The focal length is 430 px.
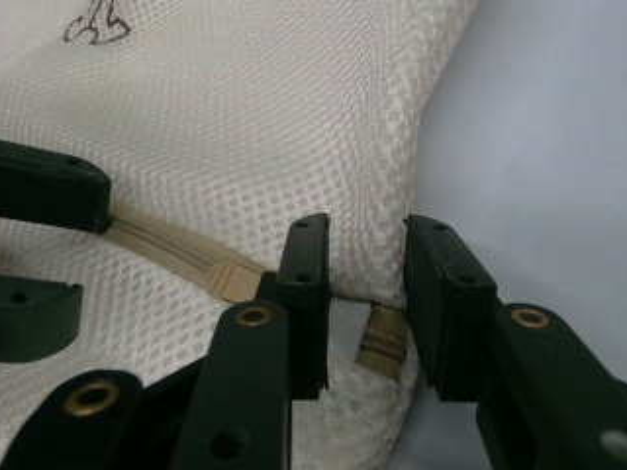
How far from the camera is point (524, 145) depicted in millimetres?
131

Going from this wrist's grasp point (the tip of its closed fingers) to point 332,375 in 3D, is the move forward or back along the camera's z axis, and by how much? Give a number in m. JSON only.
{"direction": "back", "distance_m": 0.021}

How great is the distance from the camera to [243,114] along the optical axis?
163 millimetres

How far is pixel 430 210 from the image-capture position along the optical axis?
12.9 centimetres

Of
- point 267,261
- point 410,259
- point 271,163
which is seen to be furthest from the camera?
point 271,163

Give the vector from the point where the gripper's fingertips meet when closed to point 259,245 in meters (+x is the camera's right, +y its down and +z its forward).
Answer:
(-0.028, -0.004, 0.004)

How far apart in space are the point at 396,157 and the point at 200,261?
0.195 ft

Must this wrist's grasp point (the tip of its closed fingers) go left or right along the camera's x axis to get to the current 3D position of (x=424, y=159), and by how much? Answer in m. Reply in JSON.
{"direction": "right", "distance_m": 0.023}

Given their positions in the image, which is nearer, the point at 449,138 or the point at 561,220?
the point at 561,220

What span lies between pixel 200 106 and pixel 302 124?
0.159 feet

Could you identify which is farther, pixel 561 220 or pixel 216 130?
pixel 216 130

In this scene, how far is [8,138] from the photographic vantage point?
0.188 meters

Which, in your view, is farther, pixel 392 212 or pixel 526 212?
pixel 526 212

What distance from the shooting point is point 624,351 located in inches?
3.88

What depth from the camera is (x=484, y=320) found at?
0.230ft

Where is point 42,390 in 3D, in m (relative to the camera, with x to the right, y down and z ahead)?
(-0.068, 0.039, 0.109)

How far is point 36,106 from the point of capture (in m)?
0.194

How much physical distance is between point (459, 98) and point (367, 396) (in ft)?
0.350

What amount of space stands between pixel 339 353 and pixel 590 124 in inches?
4.19

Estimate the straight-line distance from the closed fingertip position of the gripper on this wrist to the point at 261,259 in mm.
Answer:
27

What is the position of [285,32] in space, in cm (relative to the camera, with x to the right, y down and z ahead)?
(-1.2, -8.6, 18.0)

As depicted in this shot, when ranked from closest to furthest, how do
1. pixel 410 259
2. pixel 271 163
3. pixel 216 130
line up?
pixel 410 259 < pixel 271 163 < pixel 216 130

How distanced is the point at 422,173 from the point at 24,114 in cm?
17.6

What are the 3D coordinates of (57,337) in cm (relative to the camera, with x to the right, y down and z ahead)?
(-6.2, 2.5, 10.5)

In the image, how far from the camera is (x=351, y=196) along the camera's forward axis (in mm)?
115

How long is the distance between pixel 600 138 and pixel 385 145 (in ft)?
0.240

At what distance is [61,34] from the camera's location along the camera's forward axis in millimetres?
226
